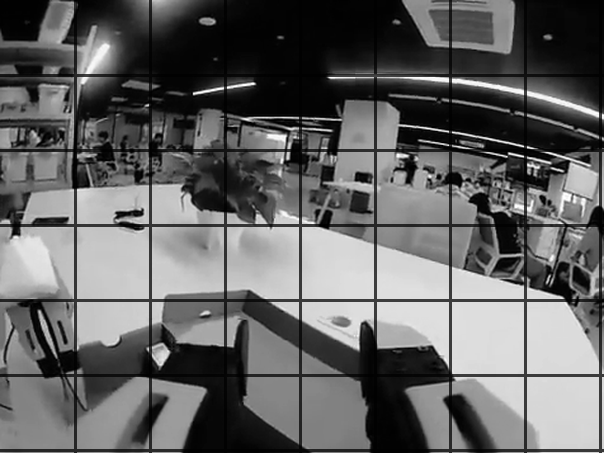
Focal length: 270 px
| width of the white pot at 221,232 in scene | 12 cm |
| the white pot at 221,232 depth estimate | 75 cm |
